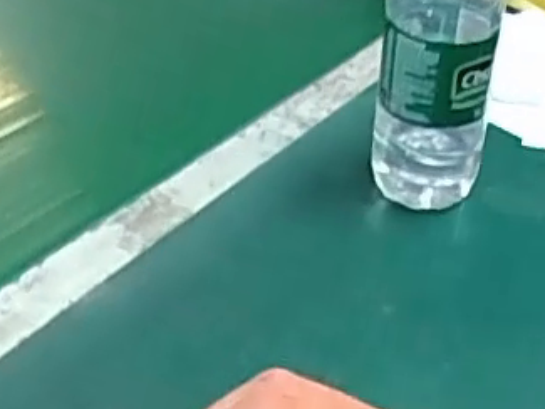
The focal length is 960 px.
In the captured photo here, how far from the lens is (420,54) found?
1.610 feet

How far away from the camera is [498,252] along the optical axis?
53.3 cm

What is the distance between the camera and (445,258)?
53.1cm

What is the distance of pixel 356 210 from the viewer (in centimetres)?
55.6

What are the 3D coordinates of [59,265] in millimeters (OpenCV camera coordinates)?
(-107, 30, 513)

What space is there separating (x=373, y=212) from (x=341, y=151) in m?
0.051

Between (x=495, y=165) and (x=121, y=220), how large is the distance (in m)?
0.227

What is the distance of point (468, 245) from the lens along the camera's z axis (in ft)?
1.764

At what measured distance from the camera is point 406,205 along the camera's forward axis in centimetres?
56.1

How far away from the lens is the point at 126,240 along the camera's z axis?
535mm

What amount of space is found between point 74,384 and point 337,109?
0.265 meters

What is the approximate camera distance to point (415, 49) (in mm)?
491

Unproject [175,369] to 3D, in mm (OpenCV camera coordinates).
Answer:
(-43, 76, 459)

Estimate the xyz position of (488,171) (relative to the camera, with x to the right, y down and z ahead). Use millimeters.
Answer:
(134, -20, 581)

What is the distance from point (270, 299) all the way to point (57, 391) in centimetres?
11.0

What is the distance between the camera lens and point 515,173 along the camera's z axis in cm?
58.4

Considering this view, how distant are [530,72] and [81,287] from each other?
0.353m
